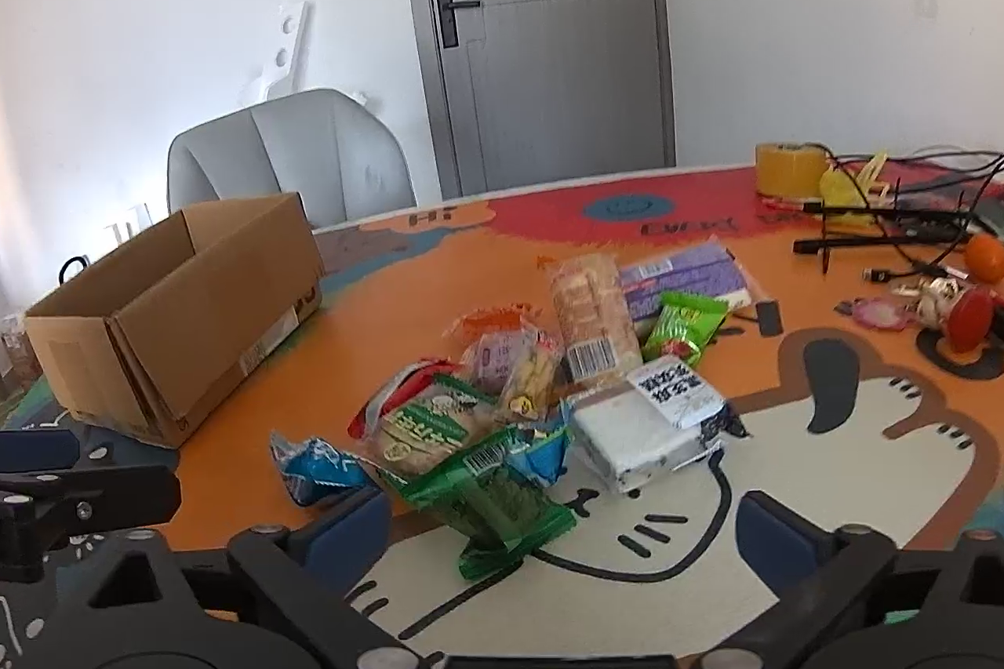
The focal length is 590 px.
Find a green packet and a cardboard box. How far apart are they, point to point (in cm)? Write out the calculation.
Green packet: at (686, 324), depth ≈ 32.7 cm
Cardboard box: at (150, 338), depth ≈ 28.6 cm
Offset in the image plane ≈ 31.5 cm
Depth offset = 32.7 − 28.6 = 4.1 cm
Distance = √(offset in the image plane² + depth offset²) = √(31.5² + 4.1²) = 31.8 cm
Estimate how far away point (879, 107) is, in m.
0.899
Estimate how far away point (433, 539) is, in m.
0.249
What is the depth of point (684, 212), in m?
0.568
